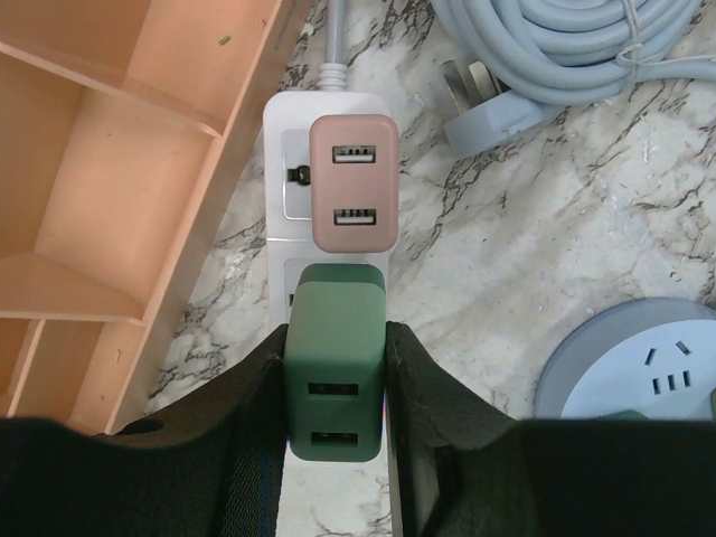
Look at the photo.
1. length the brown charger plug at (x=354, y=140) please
3.9 centimetres
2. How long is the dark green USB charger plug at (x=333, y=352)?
5.5 centimetres
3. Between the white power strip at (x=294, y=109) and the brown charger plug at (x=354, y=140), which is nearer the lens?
the brown charger plug
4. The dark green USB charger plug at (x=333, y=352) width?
2.4 centimetres
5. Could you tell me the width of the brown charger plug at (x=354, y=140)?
2.5 centimetres
